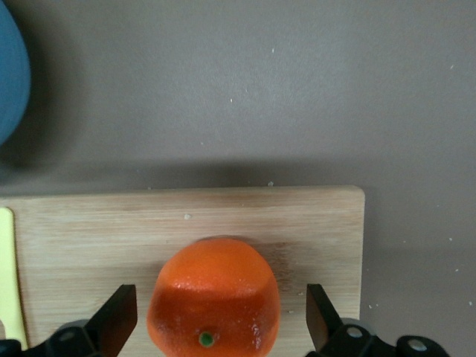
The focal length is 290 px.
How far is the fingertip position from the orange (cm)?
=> 2.6 cm
